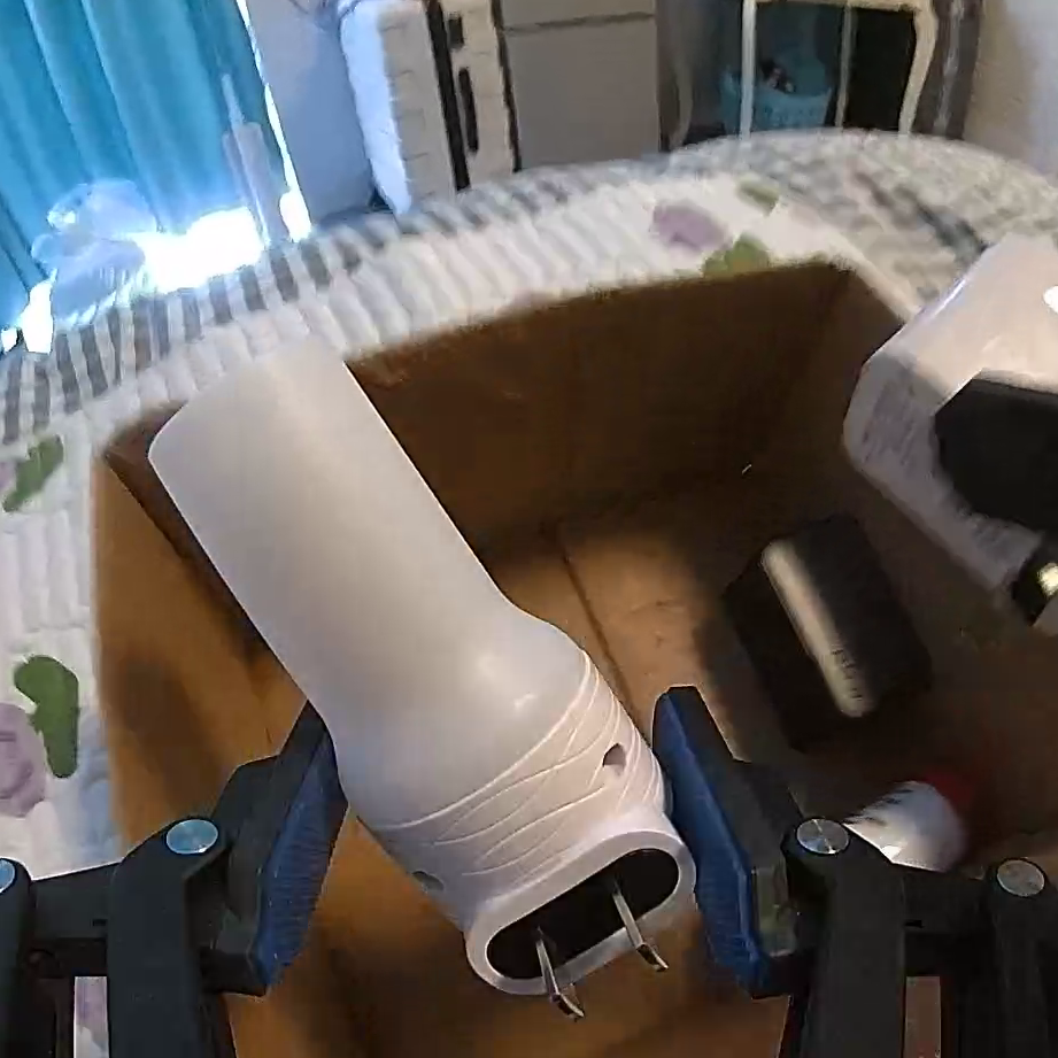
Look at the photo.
[request] Suppose the white cylindrical plug-in lamp leans over sideways onto the adapter. Which side of the white cylindrical plug-in lamp should be propped, right or left, camera's view?
[reply] right
[request] One statement says the open cardboard box at (x=162, y=633) is right of the image centre; another says it is left. Which should be accepted, the first or the second?
[reply] the second
[request] The arm nudges the adapter directly toward the white cylindrical plug-in lamp. In which image direction does the adapter move, left or right?
[reply] left
[request] Which half of the photo, left or right, would you crop off to keep the black block at (x=831, y=633)?
[reply] left
[request] If you set aside whichever of the black block at (x=831, y=633) and the adapter is farther from the camera, is the adapter what remains?
[reply] yes
